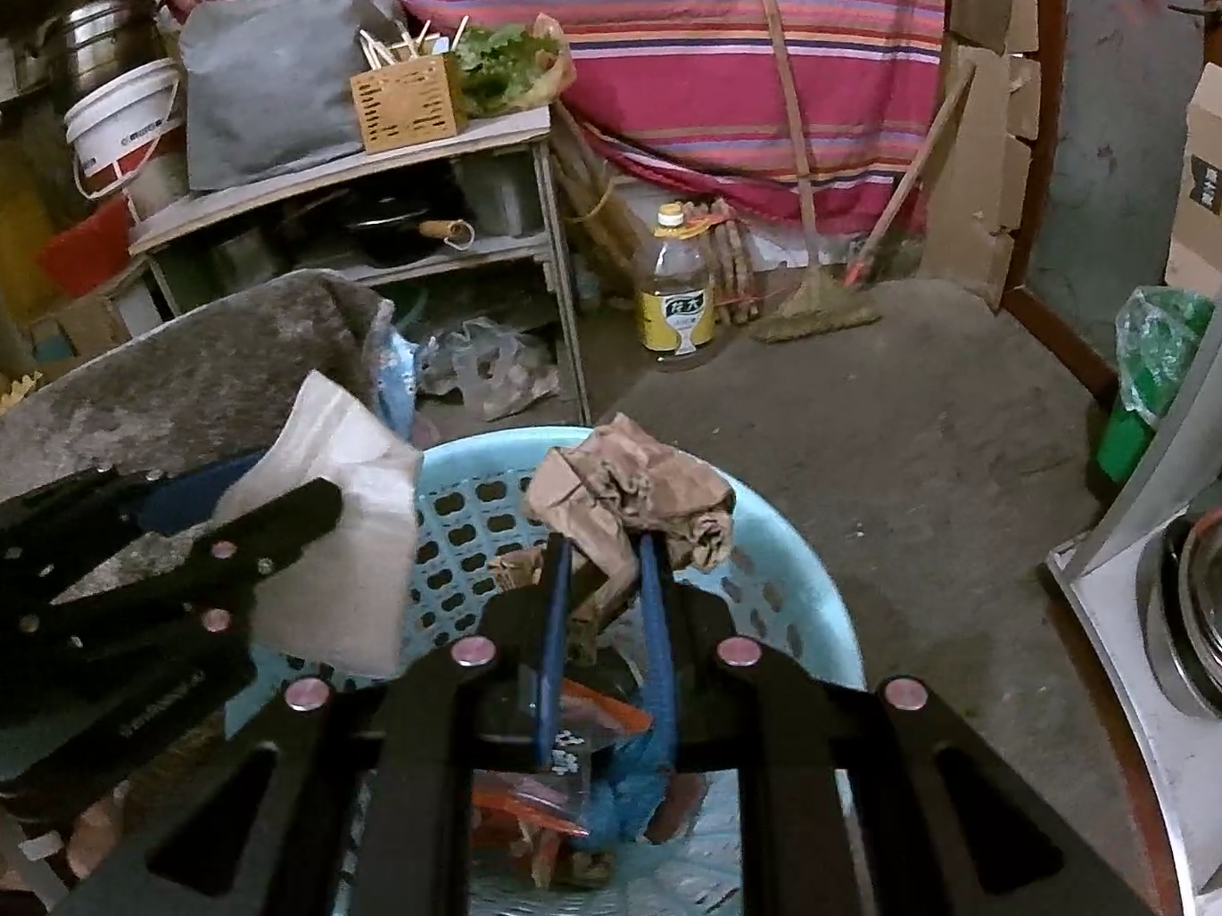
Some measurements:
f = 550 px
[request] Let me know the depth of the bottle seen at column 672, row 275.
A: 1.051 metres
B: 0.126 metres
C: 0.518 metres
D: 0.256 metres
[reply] A
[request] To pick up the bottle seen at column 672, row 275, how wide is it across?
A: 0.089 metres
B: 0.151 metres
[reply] B
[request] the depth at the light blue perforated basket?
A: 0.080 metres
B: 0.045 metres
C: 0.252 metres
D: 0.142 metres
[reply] C
